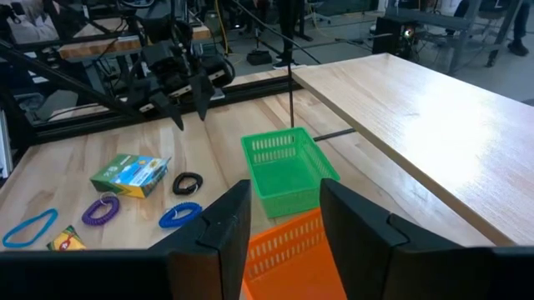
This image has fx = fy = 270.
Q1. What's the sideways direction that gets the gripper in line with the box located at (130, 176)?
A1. left

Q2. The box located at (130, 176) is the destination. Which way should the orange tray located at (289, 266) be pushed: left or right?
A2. left

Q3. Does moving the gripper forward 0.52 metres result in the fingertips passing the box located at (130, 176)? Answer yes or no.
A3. yes

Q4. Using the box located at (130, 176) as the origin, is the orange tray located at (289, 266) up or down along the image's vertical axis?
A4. down

